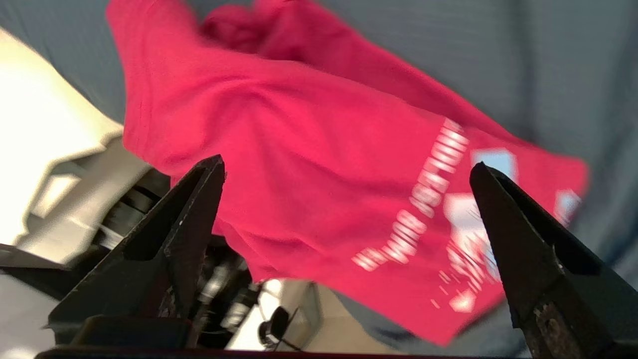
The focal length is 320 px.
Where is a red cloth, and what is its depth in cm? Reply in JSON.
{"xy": [262, 86], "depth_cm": 17.8}
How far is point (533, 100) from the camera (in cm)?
21.5
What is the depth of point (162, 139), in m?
0.21
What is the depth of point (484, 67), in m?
0.21
